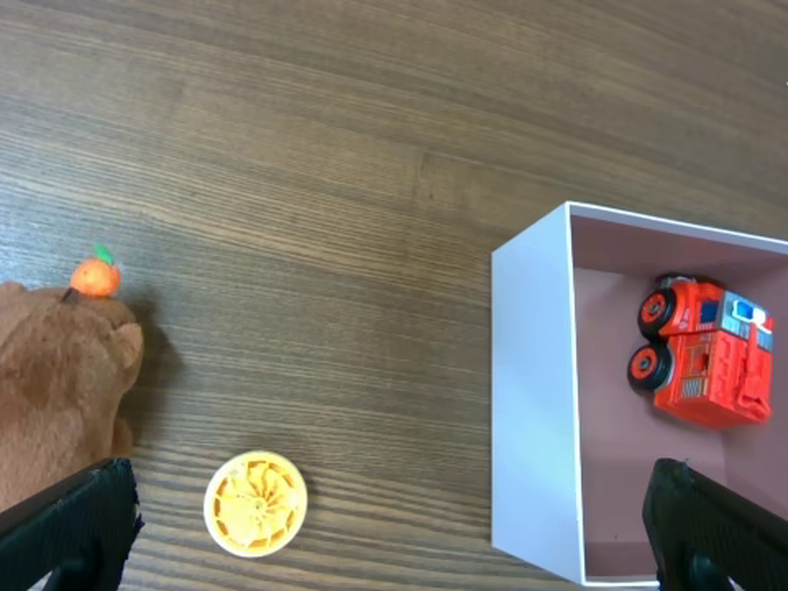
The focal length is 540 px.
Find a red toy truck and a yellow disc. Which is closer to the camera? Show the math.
Red toy truck: at (700, 363), depth ~ 34.1 cm
Yellow disc: at (255, 503), depth ~ 27.0 cm
Compare the depths: 27.0 < 34.1
Answer: yellow disc
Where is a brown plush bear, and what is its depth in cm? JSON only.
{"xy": [0, 421], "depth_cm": 20.0}
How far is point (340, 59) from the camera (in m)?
0.377
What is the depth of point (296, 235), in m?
0.337
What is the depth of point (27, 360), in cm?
21.0
